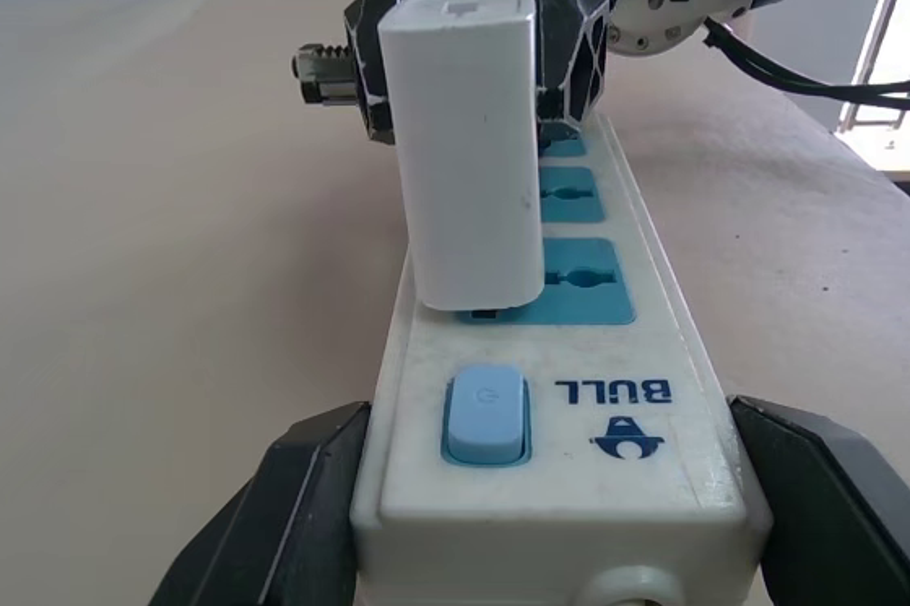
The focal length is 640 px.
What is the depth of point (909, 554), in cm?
6.1
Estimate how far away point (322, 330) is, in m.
0.167
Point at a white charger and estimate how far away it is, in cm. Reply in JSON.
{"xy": [462, 145], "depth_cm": 9.6}
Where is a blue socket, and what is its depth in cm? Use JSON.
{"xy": [592, 291], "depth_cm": 12.4}
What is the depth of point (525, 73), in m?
0.092
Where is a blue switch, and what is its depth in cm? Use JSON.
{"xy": [481, 418], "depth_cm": 9.4}
